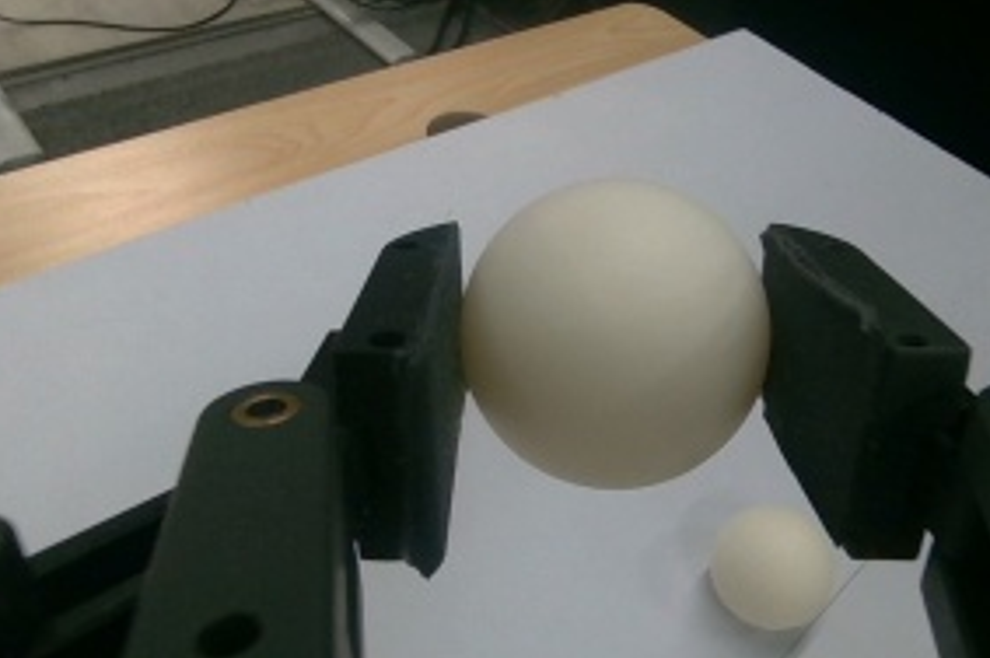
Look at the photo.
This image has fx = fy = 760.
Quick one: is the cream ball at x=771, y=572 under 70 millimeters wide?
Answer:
yes
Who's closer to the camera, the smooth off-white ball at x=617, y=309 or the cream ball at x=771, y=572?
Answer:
the smooth off-white ball
